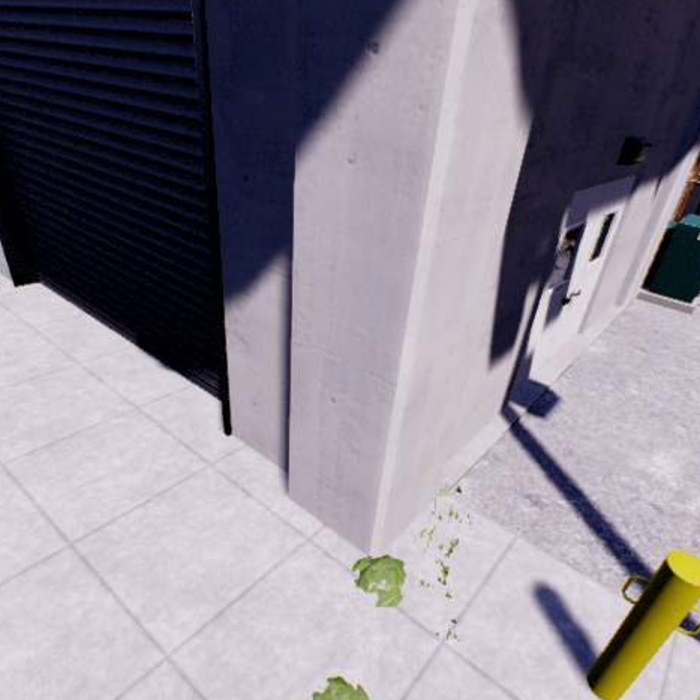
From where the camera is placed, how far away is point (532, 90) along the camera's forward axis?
2.73 metres

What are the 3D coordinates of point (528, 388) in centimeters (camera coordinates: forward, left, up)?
(627, -237, -54)

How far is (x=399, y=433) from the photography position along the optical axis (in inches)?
121

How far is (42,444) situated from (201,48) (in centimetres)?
359

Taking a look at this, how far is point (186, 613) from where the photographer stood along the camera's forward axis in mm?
3111

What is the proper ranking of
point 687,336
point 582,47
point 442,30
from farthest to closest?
point 687,336, point 582,47, point 442,30

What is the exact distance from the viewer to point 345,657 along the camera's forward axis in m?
2.93

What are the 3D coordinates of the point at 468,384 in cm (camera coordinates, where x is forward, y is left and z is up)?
(441, -110, -34)

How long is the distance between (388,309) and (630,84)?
3.92 m

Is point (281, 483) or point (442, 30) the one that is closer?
point (442, 30)

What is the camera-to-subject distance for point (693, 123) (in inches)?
310

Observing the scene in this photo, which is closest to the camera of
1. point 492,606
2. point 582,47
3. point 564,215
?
point 492,606

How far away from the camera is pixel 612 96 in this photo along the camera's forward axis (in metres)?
4.48

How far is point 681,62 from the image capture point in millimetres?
5991

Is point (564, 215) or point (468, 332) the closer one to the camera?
point (468, 332)

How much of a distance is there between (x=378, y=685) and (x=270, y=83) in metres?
3.75

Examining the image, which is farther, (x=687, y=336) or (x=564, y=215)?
(x=687, y=336)

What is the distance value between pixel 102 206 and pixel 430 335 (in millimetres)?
4465

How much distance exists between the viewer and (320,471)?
3.68 metres

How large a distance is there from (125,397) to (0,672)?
2873 mm

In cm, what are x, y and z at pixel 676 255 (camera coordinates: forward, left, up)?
(940, -639, 180)

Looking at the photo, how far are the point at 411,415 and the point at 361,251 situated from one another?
1101mm

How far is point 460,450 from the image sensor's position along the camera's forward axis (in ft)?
16.5
